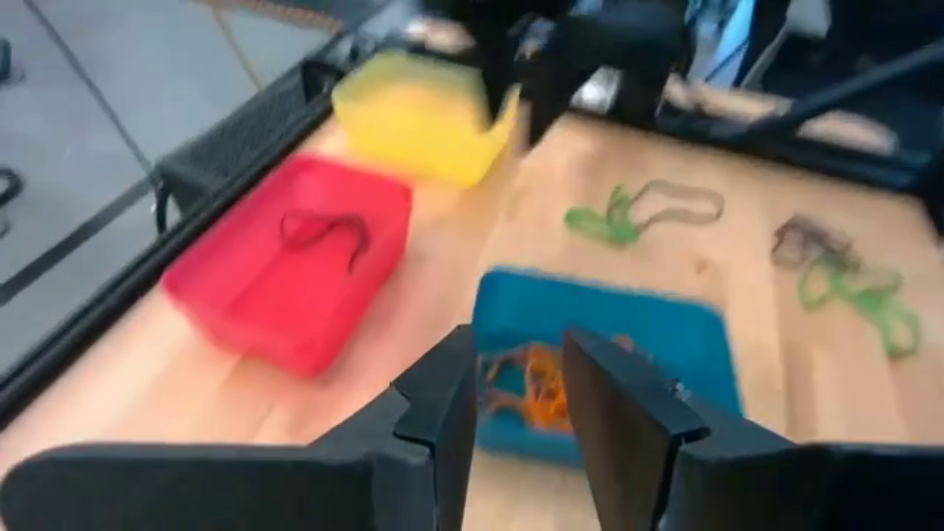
Operator: side-to-side offset of the cut-off blue basket located at 533,304 from fingertips
Robot: right by 0.035m
Operator: I need to line up with the red basket located at 273,282. How far sideways?
Robot: left by 0.193m
Operator: Please report the distance between the lens and the cut-off blue basket located at 533,304.
Robot: 0.387m
